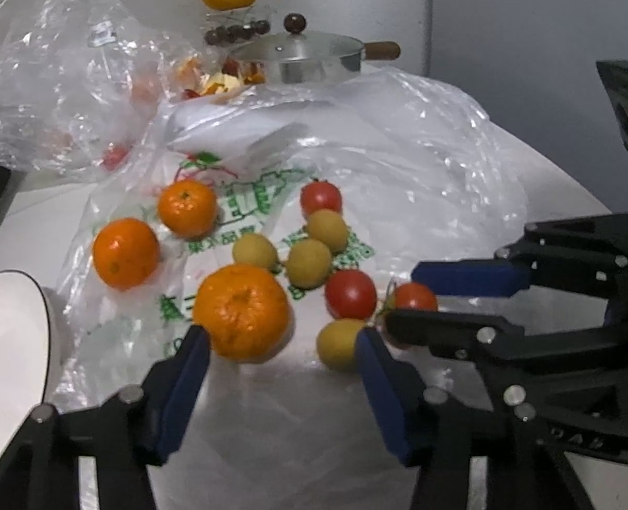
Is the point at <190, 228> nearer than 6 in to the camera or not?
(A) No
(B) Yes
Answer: (A) No
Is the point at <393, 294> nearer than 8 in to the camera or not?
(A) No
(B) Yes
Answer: (B) Yes
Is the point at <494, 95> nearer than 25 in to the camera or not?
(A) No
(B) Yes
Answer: (B) Yes
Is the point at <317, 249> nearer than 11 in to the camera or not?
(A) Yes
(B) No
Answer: (A) Yes
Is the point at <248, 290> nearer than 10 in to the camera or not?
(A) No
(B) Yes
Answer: (B) Yes
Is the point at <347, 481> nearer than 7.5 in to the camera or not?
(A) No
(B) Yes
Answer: (B) Yes
